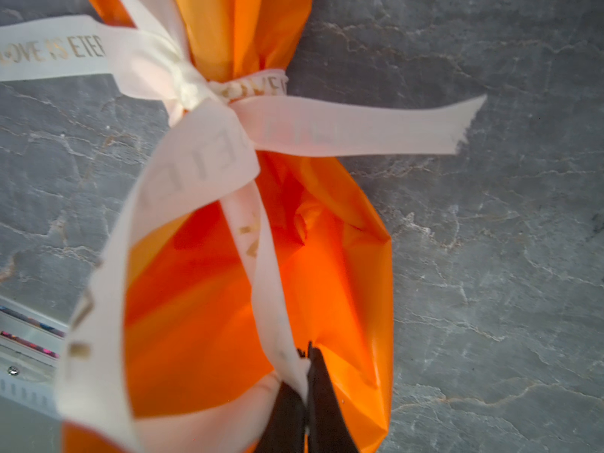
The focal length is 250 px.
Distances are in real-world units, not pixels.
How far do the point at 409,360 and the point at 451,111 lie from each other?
16.5 cm

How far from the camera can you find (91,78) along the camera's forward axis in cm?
14.9

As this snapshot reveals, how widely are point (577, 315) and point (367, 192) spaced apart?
0.160m

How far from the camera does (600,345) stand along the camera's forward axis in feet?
0.566

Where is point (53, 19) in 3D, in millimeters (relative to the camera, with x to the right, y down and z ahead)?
(-137, -107, 138)

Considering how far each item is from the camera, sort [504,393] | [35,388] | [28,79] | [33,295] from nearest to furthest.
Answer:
[28,79]
[504,393]
[33,295]
[35,388]

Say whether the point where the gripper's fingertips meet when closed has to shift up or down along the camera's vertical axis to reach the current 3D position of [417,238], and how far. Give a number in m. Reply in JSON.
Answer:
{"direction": "up", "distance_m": 0.041}

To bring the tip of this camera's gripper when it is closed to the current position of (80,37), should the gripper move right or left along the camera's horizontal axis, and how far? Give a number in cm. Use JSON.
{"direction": "left", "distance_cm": 12.3}

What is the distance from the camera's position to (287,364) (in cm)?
8.0

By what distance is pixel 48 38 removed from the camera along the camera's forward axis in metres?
0.142

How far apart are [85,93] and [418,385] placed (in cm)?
29.9

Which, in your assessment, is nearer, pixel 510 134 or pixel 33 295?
pixel 510 134

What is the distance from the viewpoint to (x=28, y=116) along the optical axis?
0.535 ft

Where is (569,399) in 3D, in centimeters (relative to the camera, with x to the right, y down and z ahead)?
(20.0, 12.1, 19.1)

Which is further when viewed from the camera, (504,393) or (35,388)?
(35,388)

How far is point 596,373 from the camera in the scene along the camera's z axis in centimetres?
18.1

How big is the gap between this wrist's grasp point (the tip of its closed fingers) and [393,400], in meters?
0.163

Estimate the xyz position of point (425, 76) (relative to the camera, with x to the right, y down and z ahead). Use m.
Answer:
(0.064, -0.073, 0.129)

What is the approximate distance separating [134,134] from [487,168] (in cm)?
21.1

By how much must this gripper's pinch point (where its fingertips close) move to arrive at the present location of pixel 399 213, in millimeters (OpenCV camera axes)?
(60, -55, 60)

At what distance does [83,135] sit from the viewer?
0.163 m

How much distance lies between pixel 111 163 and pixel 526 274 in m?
0.276

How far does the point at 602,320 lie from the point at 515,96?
15.4 centimetres

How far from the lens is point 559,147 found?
0.133 metres

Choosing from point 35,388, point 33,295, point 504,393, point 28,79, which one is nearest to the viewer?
point 28,79

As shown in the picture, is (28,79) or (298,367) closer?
(298,367)

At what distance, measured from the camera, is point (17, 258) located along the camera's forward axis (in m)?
0.207
